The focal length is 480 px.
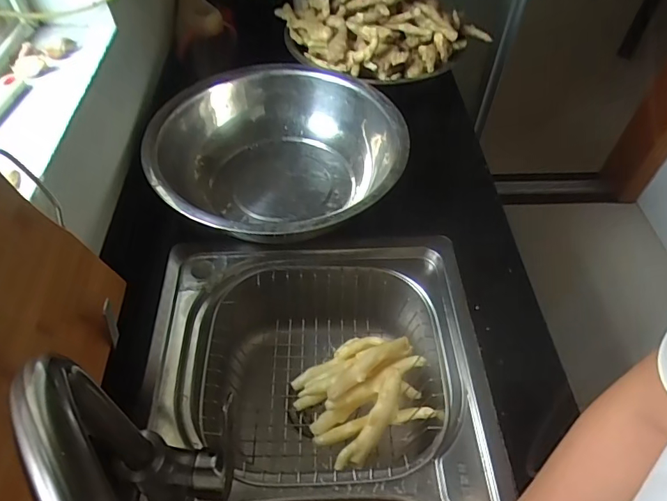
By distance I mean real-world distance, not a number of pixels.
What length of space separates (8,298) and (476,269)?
544mm

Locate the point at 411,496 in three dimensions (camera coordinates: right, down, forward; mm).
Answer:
(82, 261, 505)

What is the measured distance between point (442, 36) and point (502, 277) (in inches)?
17.23

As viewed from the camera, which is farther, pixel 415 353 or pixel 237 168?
pixel 237 168

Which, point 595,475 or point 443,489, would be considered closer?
point 595,475

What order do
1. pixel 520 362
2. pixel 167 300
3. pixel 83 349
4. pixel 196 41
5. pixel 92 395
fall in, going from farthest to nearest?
pixel 196 41 → pixel 167 300 → pixel 520 362 → pixel 83 349 → pixel 92 395

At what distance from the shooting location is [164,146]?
71.4 cm

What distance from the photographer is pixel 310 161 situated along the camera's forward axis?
2.675 ft

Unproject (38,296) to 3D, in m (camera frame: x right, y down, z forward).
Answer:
(-0.252, 0.039, 0.405)

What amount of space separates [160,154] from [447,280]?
0.455 metres

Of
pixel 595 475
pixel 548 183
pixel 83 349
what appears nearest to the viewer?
pixel 595 475

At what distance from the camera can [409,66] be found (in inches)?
32.37

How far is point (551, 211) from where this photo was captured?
1939 millimetres

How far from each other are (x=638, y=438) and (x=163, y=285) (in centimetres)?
57.4

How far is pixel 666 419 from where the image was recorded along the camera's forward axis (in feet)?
1.155

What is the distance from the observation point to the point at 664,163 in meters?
1.707

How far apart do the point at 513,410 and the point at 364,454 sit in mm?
188

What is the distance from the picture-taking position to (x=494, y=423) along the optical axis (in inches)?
21.15

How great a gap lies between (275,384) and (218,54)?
0.639 meters

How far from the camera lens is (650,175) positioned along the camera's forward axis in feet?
5.825

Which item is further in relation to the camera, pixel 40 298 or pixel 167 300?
pixel 167 300

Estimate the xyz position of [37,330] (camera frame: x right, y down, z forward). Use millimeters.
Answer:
(-249, 67, 401)

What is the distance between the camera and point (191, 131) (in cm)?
74.3
